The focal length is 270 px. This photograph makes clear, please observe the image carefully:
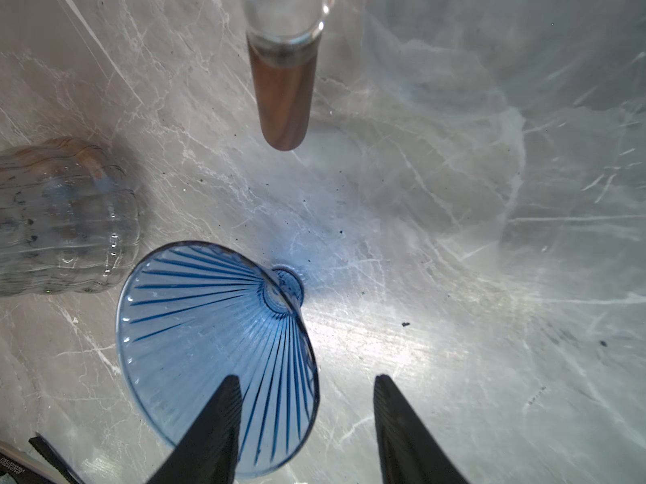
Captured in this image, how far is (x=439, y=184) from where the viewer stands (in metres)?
0.146

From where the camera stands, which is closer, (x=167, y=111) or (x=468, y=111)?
(x=468, y=111)

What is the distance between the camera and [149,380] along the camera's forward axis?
12.7 centimetres

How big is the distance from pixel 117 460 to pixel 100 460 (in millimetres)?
28

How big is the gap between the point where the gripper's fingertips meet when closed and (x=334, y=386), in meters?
0.102

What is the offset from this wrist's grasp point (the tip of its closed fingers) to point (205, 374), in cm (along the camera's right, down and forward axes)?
(-5.7, 1.7, 4.6)

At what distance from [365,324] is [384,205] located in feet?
0.232

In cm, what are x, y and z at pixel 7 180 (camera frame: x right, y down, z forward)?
(-17.2, -3.2, 14.0)

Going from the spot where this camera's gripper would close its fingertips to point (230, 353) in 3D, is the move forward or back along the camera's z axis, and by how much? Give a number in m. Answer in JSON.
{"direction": "forward", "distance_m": 0.057}

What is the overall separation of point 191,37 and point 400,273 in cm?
19.0

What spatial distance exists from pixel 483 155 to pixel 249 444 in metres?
0.168

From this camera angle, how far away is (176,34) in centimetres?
17.0

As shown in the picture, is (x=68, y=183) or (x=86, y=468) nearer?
(x=68, y=183)

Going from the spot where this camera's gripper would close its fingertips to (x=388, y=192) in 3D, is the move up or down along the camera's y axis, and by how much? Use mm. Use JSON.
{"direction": "up", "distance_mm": 74}

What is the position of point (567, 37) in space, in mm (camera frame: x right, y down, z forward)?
(107, -84, 122)

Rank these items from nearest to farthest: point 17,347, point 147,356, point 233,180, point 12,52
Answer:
point 147,356
point 233,180
point 12,52
point 17,347

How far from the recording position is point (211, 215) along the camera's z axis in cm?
18.8

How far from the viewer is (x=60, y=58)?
7.82 inches

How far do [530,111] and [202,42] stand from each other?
0.615ft

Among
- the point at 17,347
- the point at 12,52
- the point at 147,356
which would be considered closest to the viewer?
the point at 147,356

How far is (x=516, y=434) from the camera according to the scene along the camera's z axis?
161 mm

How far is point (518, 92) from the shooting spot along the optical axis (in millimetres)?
130

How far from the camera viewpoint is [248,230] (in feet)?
0.598

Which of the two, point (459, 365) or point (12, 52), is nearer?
point (459, 365)

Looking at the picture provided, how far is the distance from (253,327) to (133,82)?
0.182 m

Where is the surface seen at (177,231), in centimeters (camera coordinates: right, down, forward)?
(-10.9, -0.8, 19.9)

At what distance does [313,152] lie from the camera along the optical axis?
0.161m
